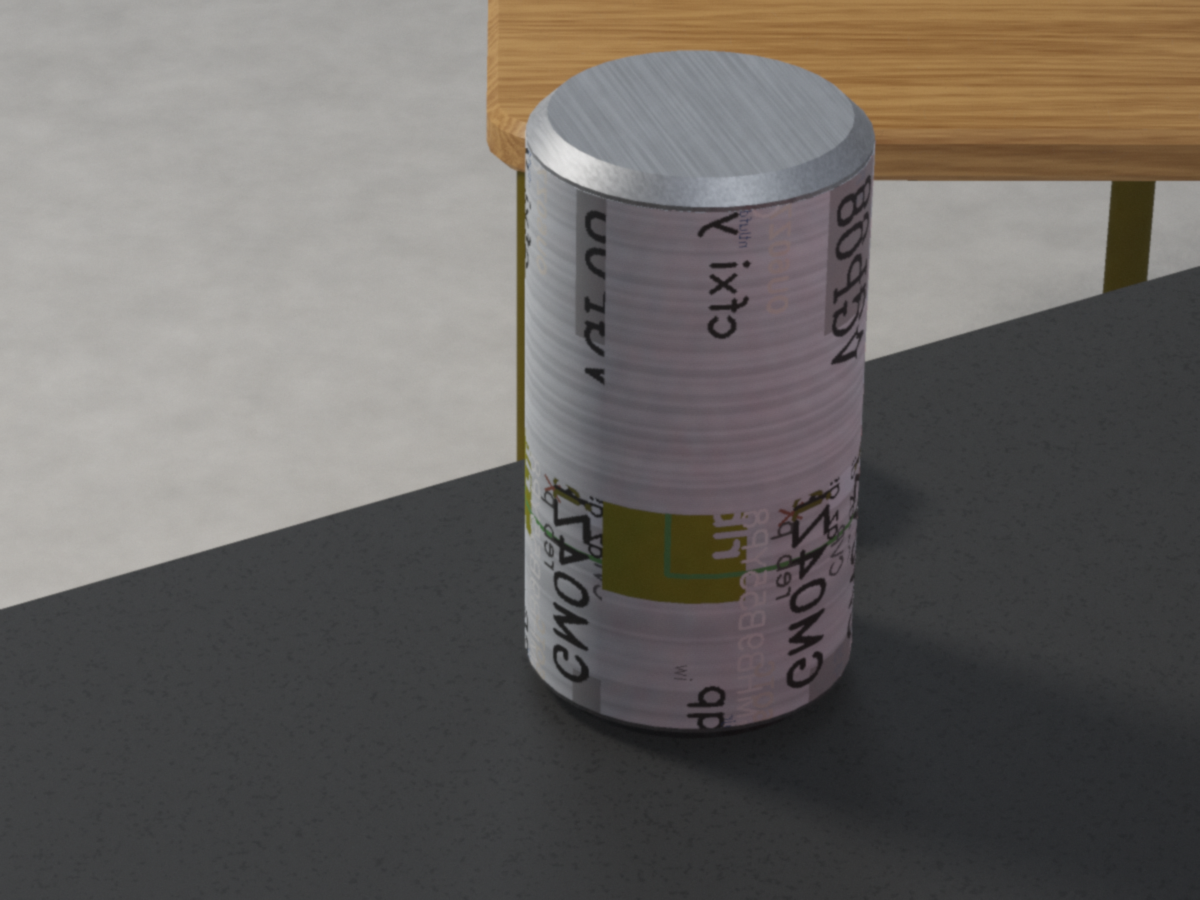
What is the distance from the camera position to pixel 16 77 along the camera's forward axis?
127.68 inches

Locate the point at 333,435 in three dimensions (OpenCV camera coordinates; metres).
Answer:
(-0.184, -0.010, 2.721)

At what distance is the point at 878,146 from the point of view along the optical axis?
6.782 ft

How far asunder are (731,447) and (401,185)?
2344 mm

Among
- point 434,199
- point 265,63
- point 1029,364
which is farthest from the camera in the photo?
point 265,63

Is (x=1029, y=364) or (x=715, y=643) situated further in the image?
(x=1029, y=364)

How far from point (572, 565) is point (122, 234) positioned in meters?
2.260

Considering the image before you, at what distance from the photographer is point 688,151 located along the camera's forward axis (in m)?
0.729

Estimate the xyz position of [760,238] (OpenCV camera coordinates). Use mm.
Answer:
(29, -39, 723)

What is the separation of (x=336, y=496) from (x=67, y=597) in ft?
5.990

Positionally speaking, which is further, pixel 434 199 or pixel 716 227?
pixel 434 199

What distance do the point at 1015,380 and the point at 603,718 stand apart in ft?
0.582

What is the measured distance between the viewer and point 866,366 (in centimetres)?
91.6

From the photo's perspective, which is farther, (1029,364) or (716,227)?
(1029,364)

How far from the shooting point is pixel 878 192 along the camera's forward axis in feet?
10.067

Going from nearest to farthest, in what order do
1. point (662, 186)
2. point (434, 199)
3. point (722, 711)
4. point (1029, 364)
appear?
point (662, 186)
point (722, 711)
point (1029, 364)
point (434, 199)

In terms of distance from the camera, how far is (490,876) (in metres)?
0.738

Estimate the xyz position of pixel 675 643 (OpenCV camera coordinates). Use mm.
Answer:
(15, 37, 764)

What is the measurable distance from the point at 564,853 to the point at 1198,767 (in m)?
0.127

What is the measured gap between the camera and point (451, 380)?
2793 mm

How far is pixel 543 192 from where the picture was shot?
0.736 meters

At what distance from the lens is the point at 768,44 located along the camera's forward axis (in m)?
2.164

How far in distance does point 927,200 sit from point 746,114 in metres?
2.327
